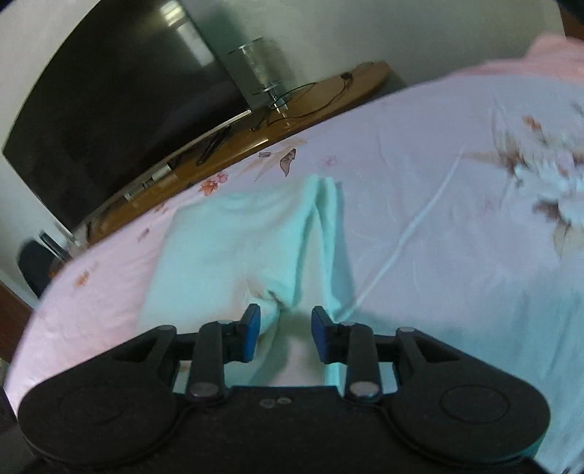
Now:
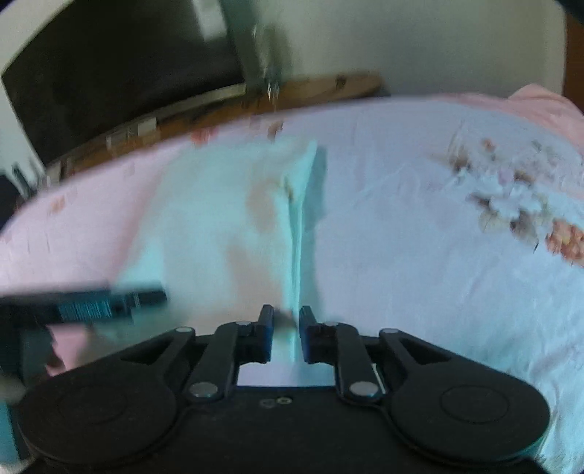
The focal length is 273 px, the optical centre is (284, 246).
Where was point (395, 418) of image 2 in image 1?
on the gripper
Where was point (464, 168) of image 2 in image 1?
[519, 166]
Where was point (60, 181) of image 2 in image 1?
[88, 242]
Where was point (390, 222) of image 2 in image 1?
[450, 275]
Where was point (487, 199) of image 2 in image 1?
[555, 204]
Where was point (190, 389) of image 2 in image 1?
on the gripper
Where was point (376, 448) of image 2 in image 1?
on the gripper
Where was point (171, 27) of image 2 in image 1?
[154, 67]
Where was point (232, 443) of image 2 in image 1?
on the gripper
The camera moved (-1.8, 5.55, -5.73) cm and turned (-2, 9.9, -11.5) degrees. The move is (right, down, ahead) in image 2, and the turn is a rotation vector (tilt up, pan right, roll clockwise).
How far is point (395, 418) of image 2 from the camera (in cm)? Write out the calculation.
Same point in image 1: it moves with the camera, so can't triangulate
Depth by eye ≈ 4.5 cm
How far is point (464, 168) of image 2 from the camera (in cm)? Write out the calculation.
Same point in image 1: (519, 166)
Lens distortion: too large to triangulate
Depth by eye ≈ 27.6 cm
